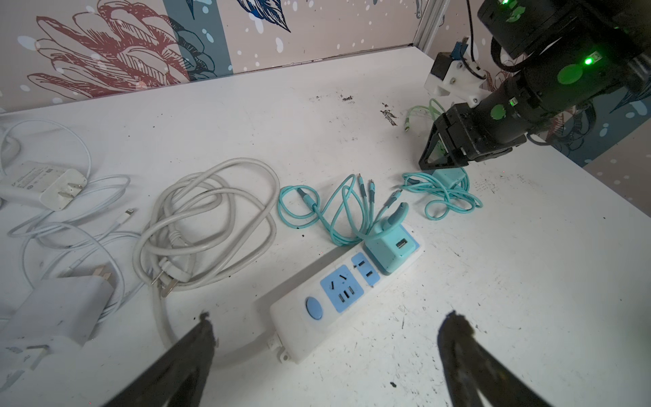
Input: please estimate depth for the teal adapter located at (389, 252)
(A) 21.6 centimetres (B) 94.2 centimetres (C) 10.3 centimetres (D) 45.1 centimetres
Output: A
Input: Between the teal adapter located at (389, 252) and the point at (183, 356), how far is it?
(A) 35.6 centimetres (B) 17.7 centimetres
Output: B
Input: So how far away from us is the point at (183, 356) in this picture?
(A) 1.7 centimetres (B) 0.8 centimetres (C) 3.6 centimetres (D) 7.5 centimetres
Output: D
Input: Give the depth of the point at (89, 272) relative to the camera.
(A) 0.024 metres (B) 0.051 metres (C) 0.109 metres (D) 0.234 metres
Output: D
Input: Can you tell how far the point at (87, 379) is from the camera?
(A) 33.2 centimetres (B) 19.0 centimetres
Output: B
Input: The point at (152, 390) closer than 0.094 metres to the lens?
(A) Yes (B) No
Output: A
